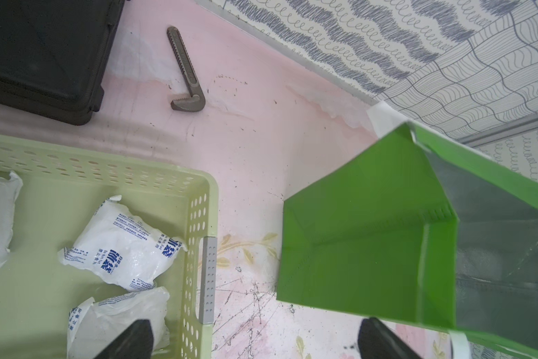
Between the bent metal bar at 185,71 and the pale green basket at 209,199, which lies closer to the gripper fingers?
the pale green basket

How far should the fingers shift up or down, in the wrist frame, to be in line with the black case at 20,53?
106 mm up

Approach-axis distance from fingertips to the black case at 20,53, please.
182 mm

State the lateral offset of the black case at 20,53 with respect to the gripper tips.
215 mm left

